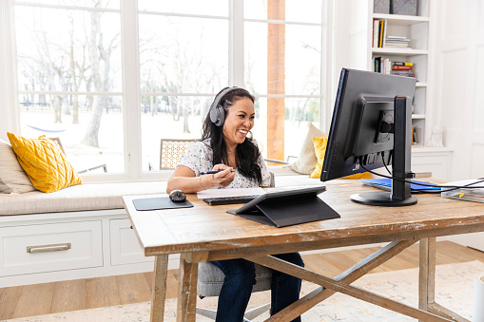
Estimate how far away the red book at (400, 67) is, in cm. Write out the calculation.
Edges: (392, 67), (411, 68)
Actual size ≈ 18.4 cm
Apparent size = √((411 - 392)² + (68 - 67)²) = 19 px
Focal length ≈ 440 px
Depth = focal length · actual size / apparent size = 440 · 18.4 / 19 = 426.1 cm
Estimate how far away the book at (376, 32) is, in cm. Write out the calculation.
Edges: (376, 19), (375, 47)
Actual size ≈ 24.8 cm
Apparent size = √((376 - 375)² + (47 - 19)²) = 28 px
Depth = focal length · actual size / apparent size = 440 · 24.8 / 28 = 389.7 cm
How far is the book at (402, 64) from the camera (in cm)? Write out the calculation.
Edges: (392, 63), (413, 64)
Actual size ≈ 19.0 cm
Apparent size = √((413 - 392)² + (64 - 63)²) = 21 px
Depth = focal length · actual size / apparent size = 440 · 19.0 / 21 = 398.1 cm
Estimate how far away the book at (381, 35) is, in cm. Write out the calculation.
Edges: (381, 20), (380, 47)
Actual size ≈ 24.1 cm
Apparent size = √((381 - 380)² + (47 - 20)²) = 27 px
Depth = focal length · actual size / apparent size = 440 · 24.1 / 27 = 392.7 cm
